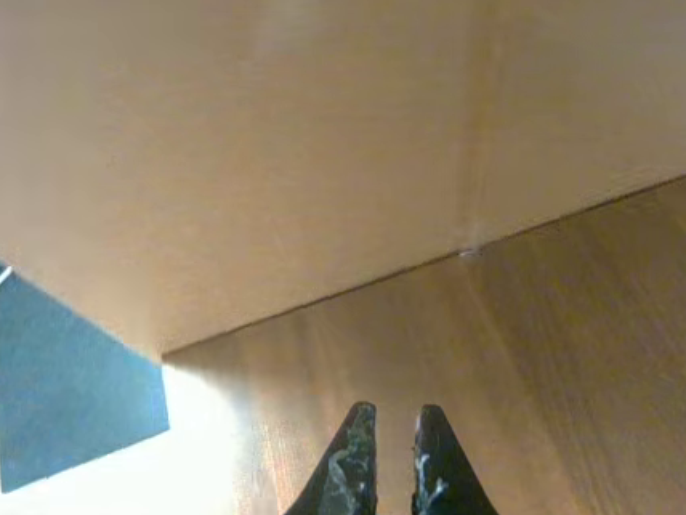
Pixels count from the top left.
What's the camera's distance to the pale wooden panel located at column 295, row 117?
15.4 in

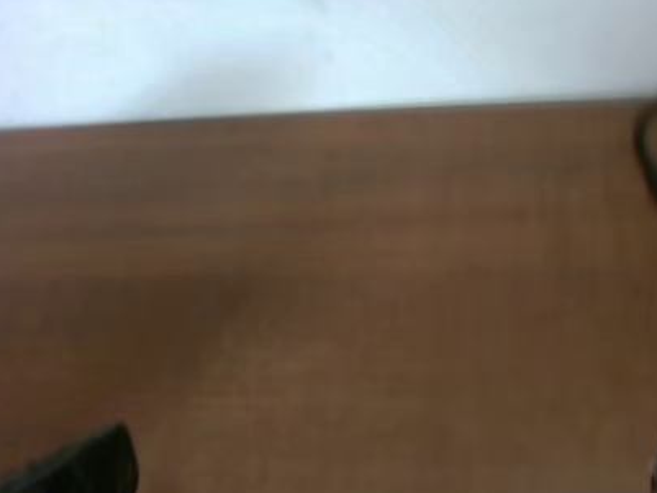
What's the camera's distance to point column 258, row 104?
18.4 in

